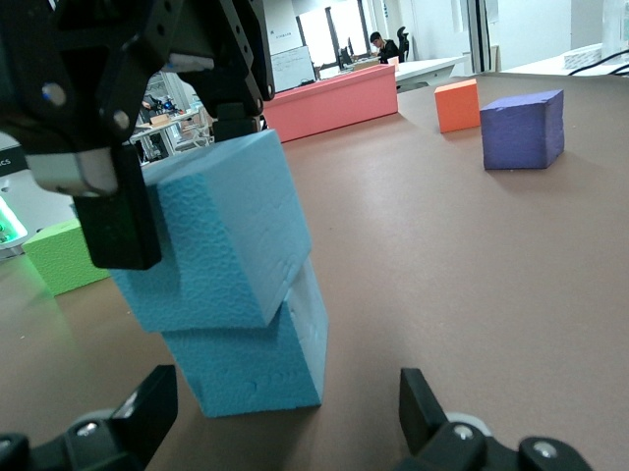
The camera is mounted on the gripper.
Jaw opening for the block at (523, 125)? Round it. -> 8 centimeters.
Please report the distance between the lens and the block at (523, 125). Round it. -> 34 centimeters.
